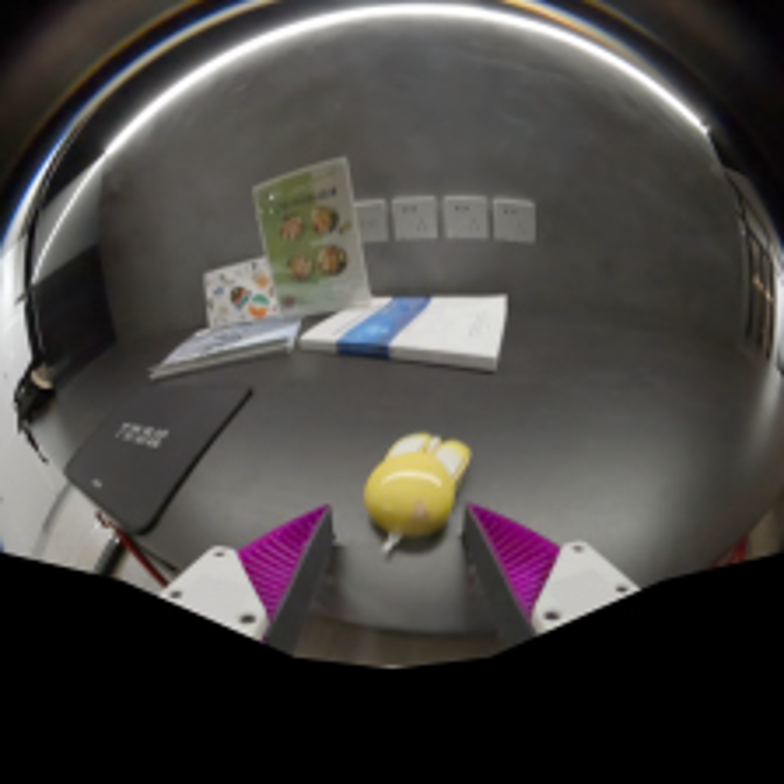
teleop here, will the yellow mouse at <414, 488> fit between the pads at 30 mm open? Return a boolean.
False
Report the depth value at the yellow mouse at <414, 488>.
7.0 in
